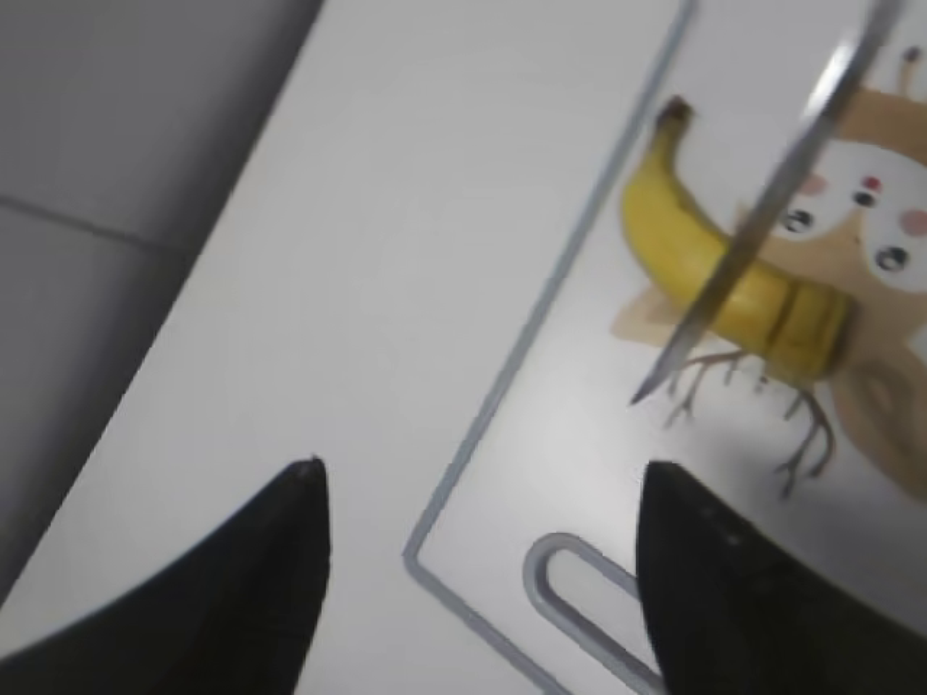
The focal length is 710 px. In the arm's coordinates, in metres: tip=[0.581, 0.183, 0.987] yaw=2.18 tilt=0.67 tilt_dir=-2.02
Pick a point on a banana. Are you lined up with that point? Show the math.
Banana: at (681, 246)
Going straight down, the gripper lands at: (649, 499)
Offset right in the picture ~ 0.022 m
Offset up in the picture ~ 0.102 m
Picture right, in the arm's axes = (cos(yaw), sin(yaw)) = (cos(2.18), sin(2.18)) = (-0.572, 0.820)
Picture up, in the arm's axes = (-sin(yaw), cos(yaw)) = (-0.820, -0.572)
Move = offset right * picture right + offset up * picture up = 0.022 * (-0.572, 0.820) + 0.102 * (-0.820, -0.572) = (-0.096, -0.040) m
New position = tip + move = (0.581, 0.183) + (-0.096, -0.040) = (0.485, 0.143) m
Length of the move = sqrt((-0.096)**2 + (-0.040)**2) = 0.104 m
Lined up (within 0.02 m)? 0.104 >= 0.02, so no
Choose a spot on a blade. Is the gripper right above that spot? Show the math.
Blade: at (768, 190)
Going straight down, the gripper lands at: (649, 499)
Offset right in the picture ~ 0.057 m
Offset up in the picture ~ 0.132 m
Picture right, in the arm's axes = (cos(yaw), sin(yaw)) = (cos(2.18), sin(2.18)) = (-0.572, 0.820)
Picture up, in the arm's axes = (-sin(yaw), cos(yaw)) = (-0.820, -0.572)
Move = offset right * picture right + offset up * picture up = 0.057 * (-0.572, 0.820) + 0.132 * (-0.820, -0.572) = (-0.141, -0.029) m
New position = tip + move = (0.581, 0.183) + (-0.141, -0.029) = (0.440, 0.154) m
Length of the move = sqrt((-0.141)**2 + (-0.029)**2) = 0.144 m
Lined up (within 0.02 m)? 0.144 >= 0.02, so no
